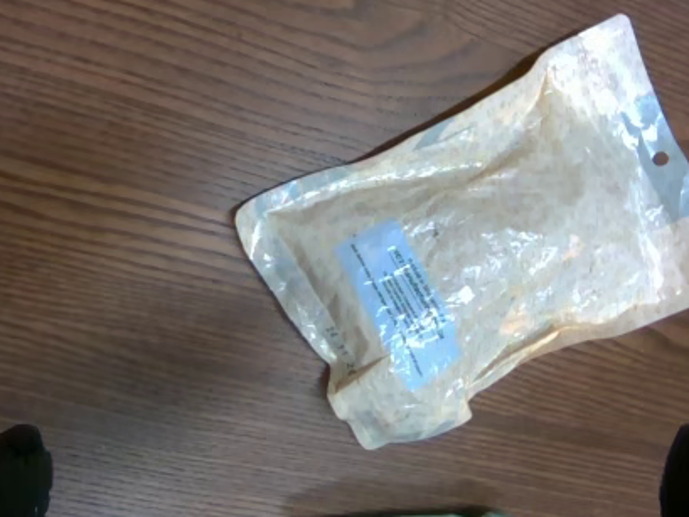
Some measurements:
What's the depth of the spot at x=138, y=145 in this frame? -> Close to 25.1cm.
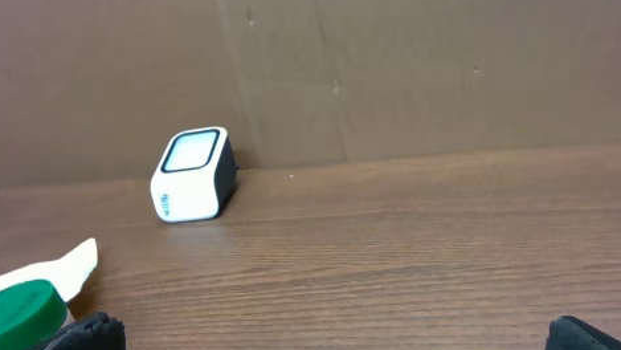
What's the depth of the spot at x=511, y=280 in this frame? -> Close to 35.3cm.
